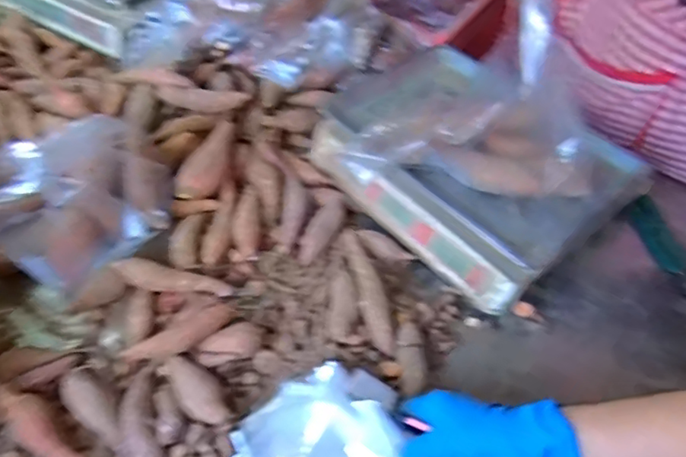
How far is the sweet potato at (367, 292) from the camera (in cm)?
65.0
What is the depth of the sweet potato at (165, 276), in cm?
64.5
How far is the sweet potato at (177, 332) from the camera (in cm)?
59.9
